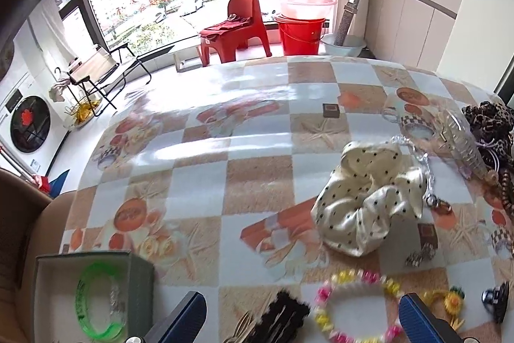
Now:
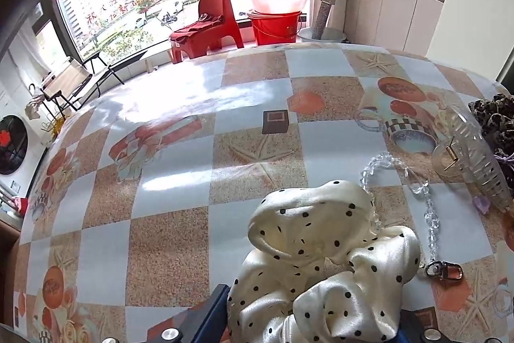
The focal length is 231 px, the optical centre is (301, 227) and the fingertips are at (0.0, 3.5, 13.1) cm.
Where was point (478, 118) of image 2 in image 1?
[467, 118]
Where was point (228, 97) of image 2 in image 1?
[296, 91]
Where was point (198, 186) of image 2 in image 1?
[283, 143]
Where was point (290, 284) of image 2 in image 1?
[355, 194]
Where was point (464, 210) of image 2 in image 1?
[452, 174]
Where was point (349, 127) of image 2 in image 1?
[377, 118]
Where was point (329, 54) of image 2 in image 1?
[362, 68]
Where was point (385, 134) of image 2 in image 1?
[400, 125]
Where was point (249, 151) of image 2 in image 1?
[315, 126]
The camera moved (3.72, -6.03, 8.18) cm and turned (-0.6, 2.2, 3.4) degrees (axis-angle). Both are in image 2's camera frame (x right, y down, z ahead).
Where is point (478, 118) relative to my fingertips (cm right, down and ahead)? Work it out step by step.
Match in image 1: (467, 118)
Lens distortion: too large to triangulate
Depth: about 16.1 cm
Right of the camera: about 17.8 cm
Down from the camera: about -10.8 cm
Offset = (right, down, depth) - fingertips = (17.8, -10.8, 16.1) - (0.0, 3.5, 13.1) = (17.8, -14.3, 3.0) cm
Between the fingers? no
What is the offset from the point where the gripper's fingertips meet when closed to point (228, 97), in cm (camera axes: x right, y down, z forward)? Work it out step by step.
Match in image 1: (296, 91)
Lens distortion: too large to triangulate
Depth: about 17.6 cm
Right of the camera: about -6.5 cm
Down from the camera: about -11.6 cm
Offset = (right, down, depth) - fingertips = (-6.5, -11.6, 17.6) - (0.0, 3.5, 13.1) = (-6.5, -15.1, 4.5) cm
Between the fingers? no
